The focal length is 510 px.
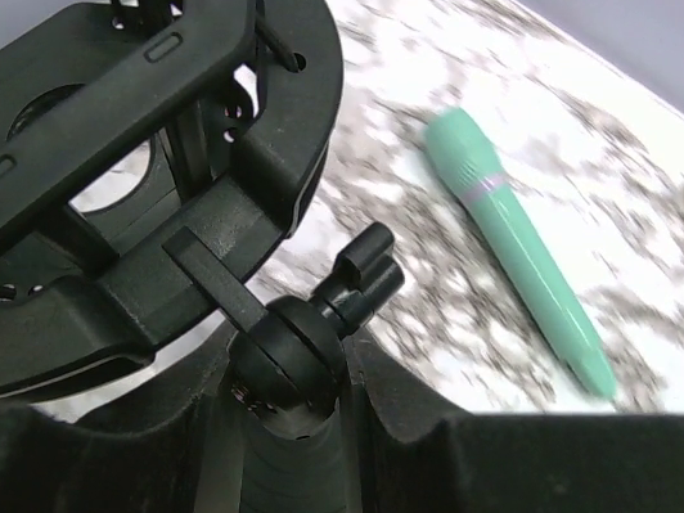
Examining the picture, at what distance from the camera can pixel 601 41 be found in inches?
20.73

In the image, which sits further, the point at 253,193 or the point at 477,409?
the point at 477,409

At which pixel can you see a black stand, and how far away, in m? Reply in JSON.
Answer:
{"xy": [284, 356], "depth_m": 0.098}

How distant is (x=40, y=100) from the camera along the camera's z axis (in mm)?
111

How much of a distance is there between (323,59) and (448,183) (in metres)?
0.30

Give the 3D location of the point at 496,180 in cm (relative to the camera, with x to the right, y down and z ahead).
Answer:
(11.2, -5.5, 37.0)

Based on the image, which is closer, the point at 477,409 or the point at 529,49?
the point at 477,409

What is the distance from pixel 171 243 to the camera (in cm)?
9.9

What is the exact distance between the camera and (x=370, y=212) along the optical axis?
0.38m

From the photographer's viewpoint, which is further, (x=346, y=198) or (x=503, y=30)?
(x=503, y=30)

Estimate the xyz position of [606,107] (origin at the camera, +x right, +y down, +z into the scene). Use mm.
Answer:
(258, -146, 502)

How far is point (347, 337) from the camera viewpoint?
0.388ft

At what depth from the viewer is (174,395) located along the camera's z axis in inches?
3.31

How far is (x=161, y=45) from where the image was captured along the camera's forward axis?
0.268 feet

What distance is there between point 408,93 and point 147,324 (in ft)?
1.25

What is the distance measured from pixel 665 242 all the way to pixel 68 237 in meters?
0.50

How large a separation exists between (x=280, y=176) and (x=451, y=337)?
283 mm

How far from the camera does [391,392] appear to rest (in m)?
0.09
